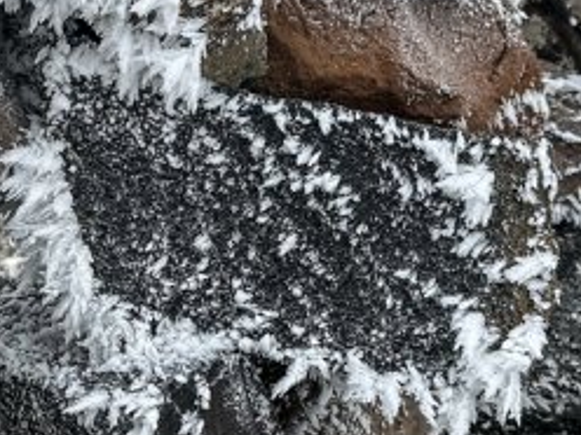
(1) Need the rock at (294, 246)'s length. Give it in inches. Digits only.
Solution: 14.3
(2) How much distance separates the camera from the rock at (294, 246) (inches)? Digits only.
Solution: 33.1
